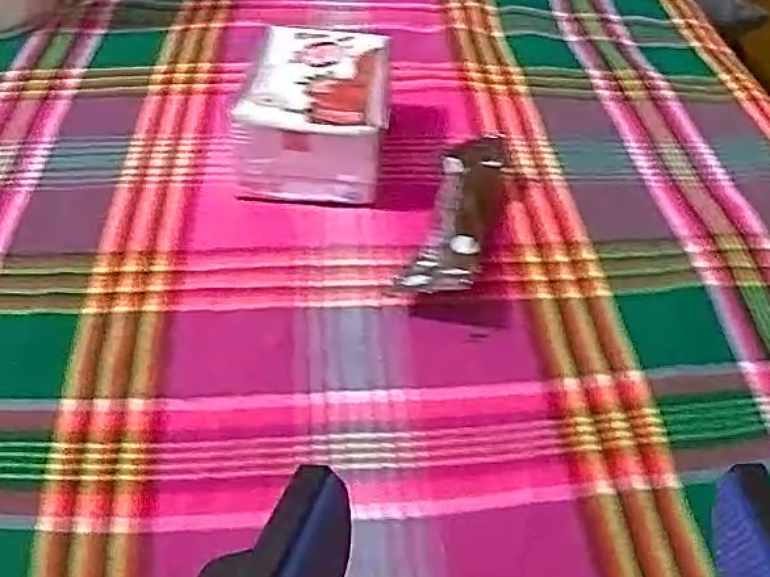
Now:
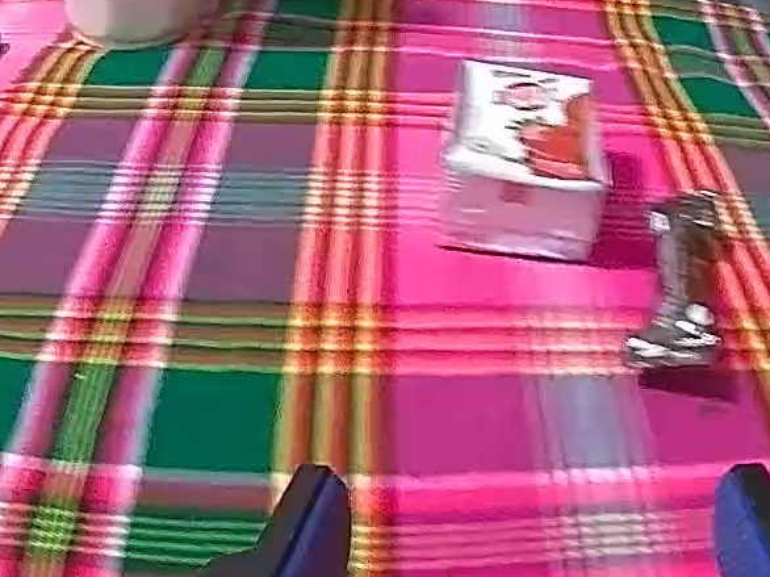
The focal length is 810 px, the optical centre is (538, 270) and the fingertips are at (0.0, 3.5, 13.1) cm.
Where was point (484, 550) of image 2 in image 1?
[238, 463]
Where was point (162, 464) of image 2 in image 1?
out of view
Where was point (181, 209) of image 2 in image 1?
[16, 178]
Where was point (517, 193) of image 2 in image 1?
[298, 141]
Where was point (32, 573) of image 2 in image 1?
out of view
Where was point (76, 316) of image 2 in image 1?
out of view
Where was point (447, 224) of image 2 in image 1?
[240, 175]
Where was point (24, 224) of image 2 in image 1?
out of view
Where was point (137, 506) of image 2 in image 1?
out of view
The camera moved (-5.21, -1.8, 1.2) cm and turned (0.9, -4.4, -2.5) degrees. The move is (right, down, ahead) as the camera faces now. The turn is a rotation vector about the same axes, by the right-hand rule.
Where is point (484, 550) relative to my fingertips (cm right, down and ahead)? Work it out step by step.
Match in image 1: (238, 463)
Lens distortion: too large to triangulate
Depth ≈ 18.9 cm
Right of the camera ≈ -1.3 cm
Down from the camera ≈ 6.8 cm
From the fingertips = (right, down, depth) - fingertips = (-1.3, 6.8, 18.9) - (0.0, 3.5, 13.1) = (-1.3, 3.3, 5.8) cm
Is that point where the fingertips would close? no
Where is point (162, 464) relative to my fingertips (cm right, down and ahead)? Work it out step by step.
Match in image 1: out of view, so can't triangulate
Depth ≈ 18.8 cm
Right of the camera ≈ -9.7 cm
Down from the camera ≈ 5.0 cm
From the fingertips = (right, down, depth) - fingertips = (-9.7, 5.0, 18.8) - (0.0, 3.5, 13.1) = (-9.7, 1.5, 5.7) cm
Is that point where the fingertips would close? no
